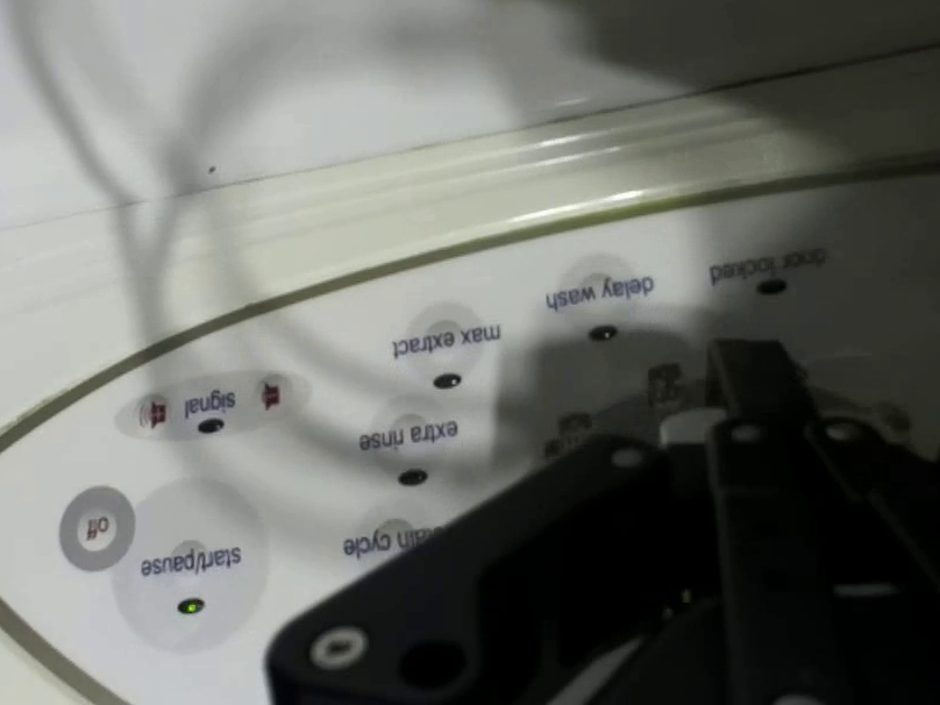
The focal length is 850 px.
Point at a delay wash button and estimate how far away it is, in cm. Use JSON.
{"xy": [98, 522], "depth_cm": 19.2}
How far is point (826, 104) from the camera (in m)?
0.190
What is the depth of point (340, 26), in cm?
17.7
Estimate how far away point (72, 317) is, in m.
0.205
